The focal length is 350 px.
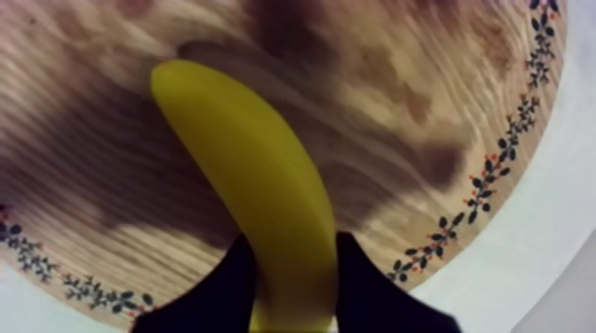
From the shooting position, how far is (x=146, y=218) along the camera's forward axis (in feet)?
0.427

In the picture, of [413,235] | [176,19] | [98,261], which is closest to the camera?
[176,19]

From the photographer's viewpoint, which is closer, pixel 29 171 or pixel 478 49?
pixel 29 171

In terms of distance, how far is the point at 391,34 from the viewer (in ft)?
0.396

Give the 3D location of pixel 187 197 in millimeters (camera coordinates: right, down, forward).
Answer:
(-48, 12, 132)

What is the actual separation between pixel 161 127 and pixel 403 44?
96mm

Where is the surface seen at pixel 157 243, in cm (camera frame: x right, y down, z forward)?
(-6.4, 3.3, 13.6)

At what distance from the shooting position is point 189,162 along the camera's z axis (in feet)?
0.413

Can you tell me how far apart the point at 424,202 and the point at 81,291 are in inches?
6.77

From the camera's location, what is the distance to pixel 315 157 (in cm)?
13.8

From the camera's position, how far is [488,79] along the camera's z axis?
5.38 inches

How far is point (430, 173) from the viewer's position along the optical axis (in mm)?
153

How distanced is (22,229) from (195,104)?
0.339ft

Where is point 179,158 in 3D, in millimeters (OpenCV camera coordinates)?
(-48, -4, 124)

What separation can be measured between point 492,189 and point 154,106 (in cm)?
16.3

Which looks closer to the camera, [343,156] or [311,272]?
[311,272]

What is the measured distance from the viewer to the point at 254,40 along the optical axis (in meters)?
0.111

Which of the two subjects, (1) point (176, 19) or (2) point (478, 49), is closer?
(1) point (176, 19)

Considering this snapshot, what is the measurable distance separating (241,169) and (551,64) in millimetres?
155

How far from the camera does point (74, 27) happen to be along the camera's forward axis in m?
0.090

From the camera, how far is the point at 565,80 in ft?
0.508

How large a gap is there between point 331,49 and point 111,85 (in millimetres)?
80

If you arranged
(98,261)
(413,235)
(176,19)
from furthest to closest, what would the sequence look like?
(413,235)
(98,261)
(176,19)
